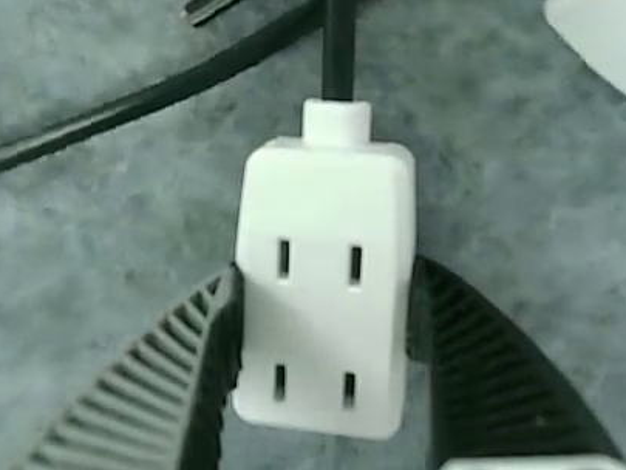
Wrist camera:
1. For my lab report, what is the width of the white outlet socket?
around 2.9 cm
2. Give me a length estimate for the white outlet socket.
around 5.6 cm
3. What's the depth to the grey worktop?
around 13.5 cm
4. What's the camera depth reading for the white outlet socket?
around 11.5 cm
